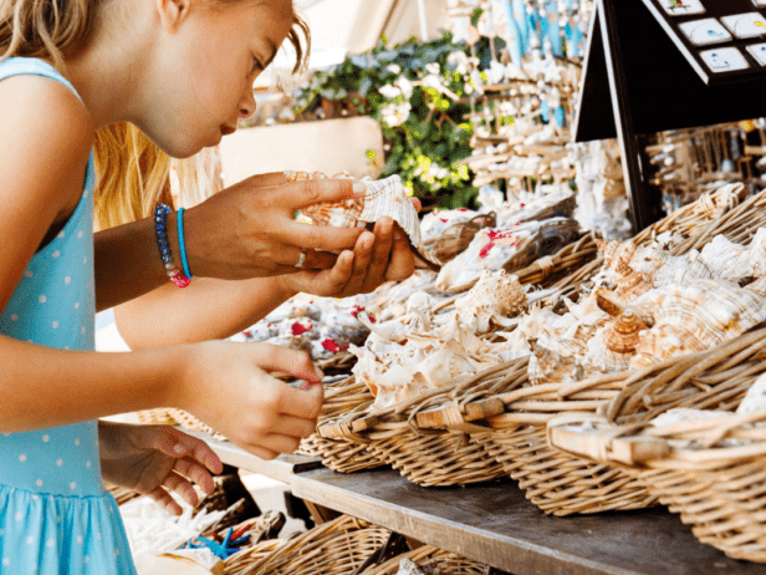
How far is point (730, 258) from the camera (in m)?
1.333
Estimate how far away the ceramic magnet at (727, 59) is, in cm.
199.3
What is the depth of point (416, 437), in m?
1.253
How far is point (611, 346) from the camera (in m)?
1.053
